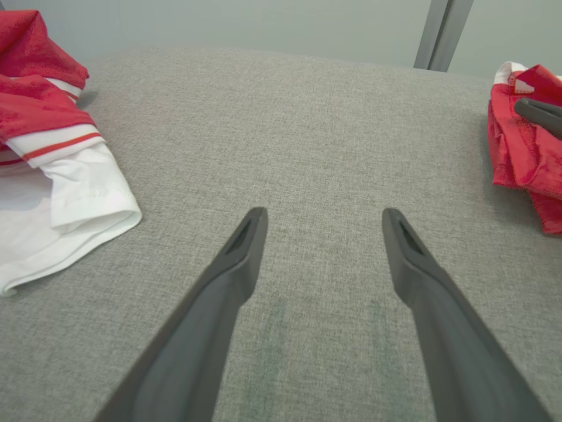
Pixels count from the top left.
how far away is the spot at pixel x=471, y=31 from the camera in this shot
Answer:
51.2 cm.
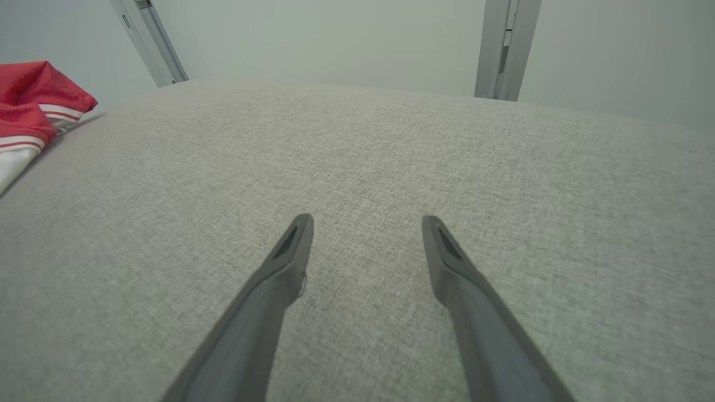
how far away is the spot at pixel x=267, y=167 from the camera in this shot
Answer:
18.0 cm.
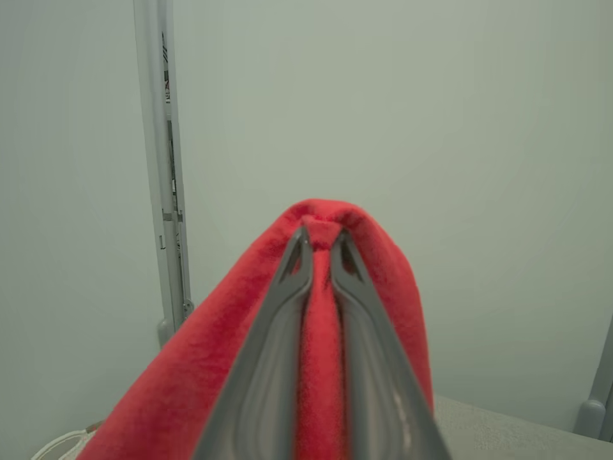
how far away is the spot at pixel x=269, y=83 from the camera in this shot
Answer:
65.4 cm.
